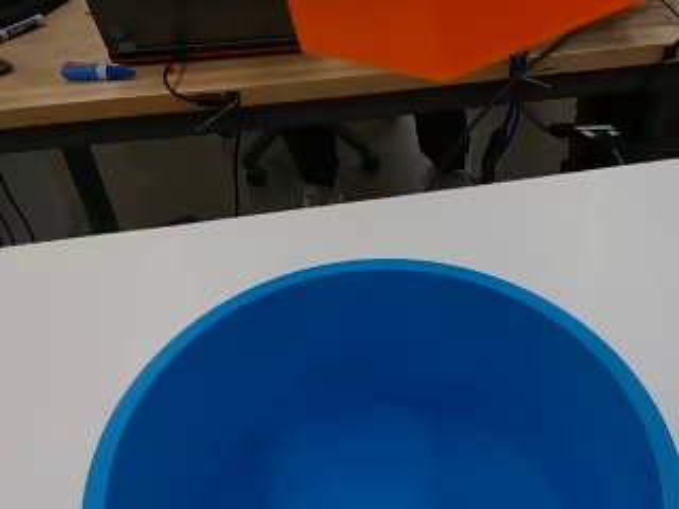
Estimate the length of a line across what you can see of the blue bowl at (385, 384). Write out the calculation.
Actual size: about 16.1 cm
Edges: (132, 384), (639, 384)
Size in pixels = 639 - 132 = 507 px
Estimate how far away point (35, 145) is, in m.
0.979
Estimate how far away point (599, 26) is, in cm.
102.3
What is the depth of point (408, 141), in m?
2.350
